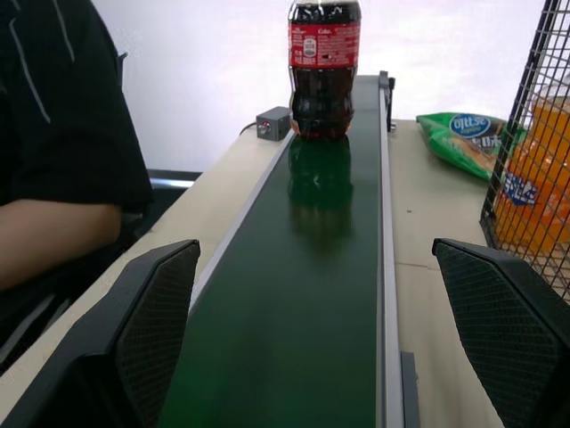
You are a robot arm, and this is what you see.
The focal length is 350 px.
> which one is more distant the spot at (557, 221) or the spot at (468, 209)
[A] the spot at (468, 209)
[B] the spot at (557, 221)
A
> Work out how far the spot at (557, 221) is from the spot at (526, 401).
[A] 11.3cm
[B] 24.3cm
B
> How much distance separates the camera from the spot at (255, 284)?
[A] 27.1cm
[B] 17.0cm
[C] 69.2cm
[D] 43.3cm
B
